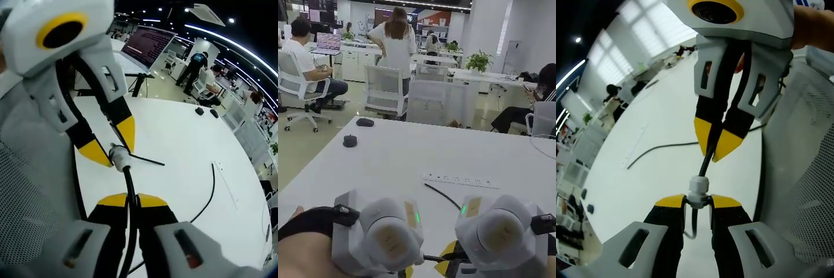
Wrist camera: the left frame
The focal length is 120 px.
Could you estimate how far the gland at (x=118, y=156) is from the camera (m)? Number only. 0.125
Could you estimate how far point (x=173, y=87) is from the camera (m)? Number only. 3.215
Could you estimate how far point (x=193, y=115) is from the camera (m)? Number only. 0.714
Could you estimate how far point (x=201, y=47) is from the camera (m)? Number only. 3.793
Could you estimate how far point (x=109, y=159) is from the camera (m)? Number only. 0.127
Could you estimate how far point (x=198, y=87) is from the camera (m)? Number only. 2.329
